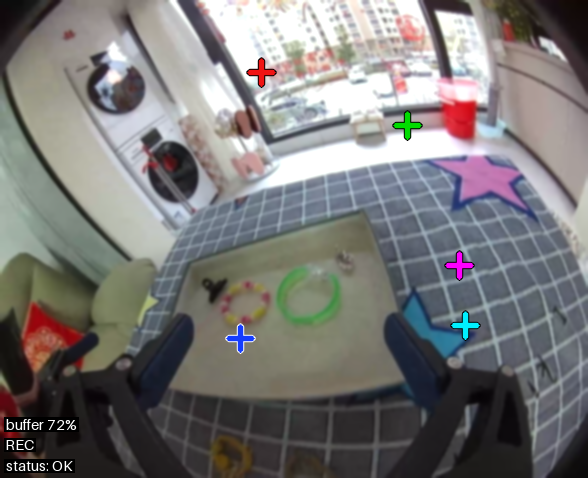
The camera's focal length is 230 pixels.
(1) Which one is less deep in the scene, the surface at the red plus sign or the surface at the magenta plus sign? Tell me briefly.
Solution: Should be the surface at the magenta plus sign.
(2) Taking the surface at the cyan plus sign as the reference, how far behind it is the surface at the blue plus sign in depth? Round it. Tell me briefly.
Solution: Depth difference is 0.1 m.
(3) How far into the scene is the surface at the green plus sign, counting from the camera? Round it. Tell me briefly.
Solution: Somewhere near 1.5 m.
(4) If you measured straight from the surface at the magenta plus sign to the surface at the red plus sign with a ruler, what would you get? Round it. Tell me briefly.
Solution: Around 2.0 m.
